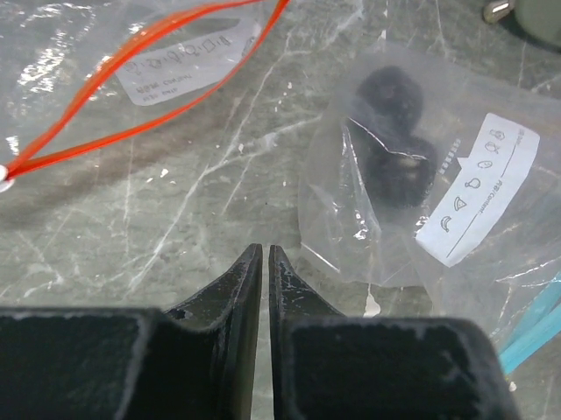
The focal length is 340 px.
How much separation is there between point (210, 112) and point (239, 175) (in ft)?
0.197

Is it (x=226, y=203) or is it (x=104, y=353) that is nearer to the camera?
(x=104, y=353)

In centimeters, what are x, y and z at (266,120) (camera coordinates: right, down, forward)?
(-1.2, -8.3, 30.8)

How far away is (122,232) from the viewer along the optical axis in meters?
0.252

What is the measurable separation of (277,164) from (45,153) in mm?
177

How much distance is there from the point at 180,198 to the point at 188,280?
0.211 ft

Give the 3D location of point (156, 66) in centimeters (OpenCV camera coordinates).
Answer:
(-10.3, -12.2, 28.5)

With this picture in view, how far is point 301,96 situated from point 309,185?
8.8 cm

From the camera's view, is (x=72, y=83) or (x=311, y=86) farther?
(x=311, y=86)

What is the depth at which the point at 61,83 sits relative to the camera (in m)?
0.258

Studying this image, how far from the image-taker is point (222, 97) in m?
0.299

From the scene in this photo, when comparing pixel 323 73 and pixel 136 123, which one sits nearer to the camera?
pixel 136 123

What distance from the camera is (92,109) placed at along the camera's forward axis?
0.860ft

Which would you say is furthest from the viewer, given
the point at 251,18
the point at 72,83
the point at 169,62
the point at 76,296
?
the point at 251,18

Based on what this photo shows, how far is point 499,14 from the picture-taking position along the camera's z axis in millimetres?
426

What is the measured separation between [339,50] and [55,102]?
264 mm

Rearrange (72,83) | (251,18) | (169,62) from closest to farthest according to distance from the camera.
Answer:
(72,83)
(169,62)
(251,18)

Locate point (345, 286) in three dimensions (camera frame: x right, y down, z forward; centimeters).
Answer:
(5.8, 6.5, 30.1)

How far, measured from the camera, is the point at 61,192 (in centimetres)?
24.4

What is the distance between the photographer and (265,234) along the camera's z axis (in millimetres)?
287

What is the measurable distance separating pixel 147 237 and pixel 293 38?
0.235 meters

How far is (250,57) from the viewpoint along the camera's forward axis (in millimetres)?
316

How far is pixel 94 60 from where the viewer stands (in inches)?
10.56
